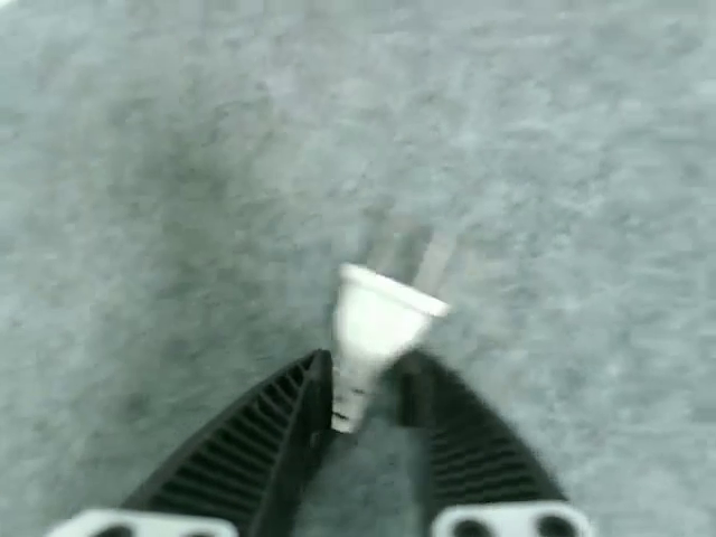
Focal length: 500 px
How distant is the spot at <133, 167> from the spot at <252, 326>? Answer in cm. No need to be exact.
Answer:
I'd say 7 centimetres.
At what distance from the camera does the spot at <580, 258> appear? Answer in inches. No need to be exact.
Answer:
Close to 5 inches.
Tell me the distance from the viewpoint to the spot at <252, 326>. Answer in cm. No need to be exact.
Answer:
Close to 14 centimetres.
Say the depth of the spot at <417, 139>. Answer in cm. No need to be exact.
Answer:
Maybe 14 centimetres.
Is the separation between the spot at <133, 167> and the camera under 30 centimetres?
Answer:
yes
